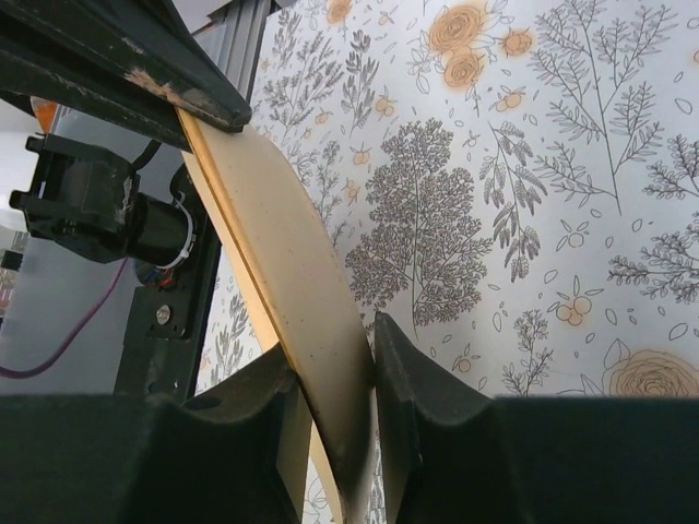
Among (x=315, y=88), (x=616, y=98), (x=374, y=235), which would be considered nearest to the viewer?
(x=616, y=98)

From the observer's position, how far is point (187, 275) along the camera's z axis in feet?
1.383

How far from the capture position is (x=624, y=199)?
229 millimetres

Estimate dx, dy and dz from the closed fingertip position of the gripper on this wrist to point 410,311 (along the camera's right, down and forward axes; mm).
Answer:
(41, 10, 133)

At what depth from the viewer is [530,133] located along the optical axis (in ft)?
0.882

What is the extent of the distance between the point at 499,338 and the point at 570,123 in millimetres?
136

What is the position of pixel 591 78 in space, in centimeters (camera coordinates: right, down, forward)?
(14.6, -11.4, 25.6)

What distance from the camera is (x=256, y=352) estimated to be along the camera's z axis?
349 millimetres

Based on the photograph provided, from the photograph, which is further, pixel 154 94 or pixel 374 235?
pixel 374 235

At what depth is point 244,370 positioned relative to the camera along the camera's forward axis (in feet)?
0.303

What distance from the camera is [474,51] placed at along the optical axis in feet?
1.015

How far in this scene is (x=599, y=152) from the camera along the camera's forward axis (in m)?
0.242

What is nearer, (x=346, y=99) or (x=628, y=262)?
(x=628, y=262)

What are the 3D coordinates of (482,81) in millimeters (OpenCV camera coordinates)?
(93, -130, 299)

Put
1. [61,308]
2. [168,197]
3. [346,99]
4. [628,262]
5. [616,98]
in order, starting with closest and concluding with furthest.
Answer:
[628,262] < [616,98] < [346,99] < [168,197] < [61,308]

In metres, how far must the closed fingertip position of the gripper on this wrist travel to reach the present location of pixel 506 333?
0.132

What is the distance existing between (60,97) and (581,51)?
286 millimetres

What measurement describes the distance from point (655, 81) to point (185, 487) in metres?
0.298

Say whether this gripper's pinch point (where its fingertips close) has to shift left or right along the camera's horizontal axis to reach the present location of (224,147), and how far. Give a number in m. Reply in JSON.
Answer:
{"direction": "left", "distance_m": 0.030}

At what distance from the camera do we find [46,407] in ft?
0.112

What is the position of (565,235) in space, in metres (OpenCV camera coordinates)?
(0.121, -0.018, 0.241)

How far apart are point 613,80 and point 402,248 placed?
0.526 feet

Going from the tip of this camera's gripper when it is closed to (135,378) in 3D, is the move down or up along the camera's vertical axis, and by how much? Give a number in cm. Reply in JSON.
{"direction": "down", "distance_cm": 9.4}

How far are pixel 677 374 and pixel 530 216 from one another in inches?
4.26

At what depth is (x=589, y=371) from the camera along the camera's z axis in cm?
21.6

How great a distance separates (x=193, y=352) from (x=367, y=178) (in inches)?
8.78
